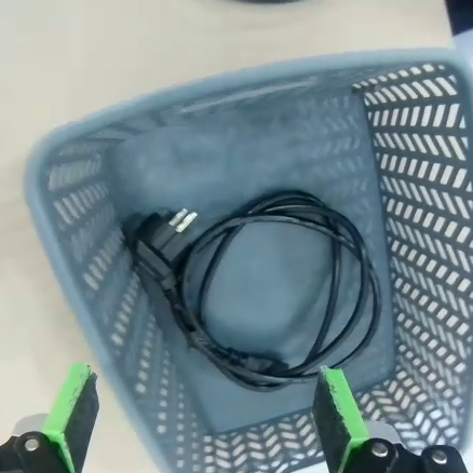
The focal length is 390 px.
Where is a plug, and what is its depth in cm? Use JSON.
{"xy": [159, 243], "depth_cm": 25.8}
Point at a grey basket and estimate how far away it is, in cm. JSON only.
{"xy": [370, 132], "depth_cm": 27.8}
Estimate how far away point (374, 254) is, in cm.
31.9
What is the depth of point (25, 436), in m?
0.085
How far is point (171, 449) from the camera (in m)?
0.231
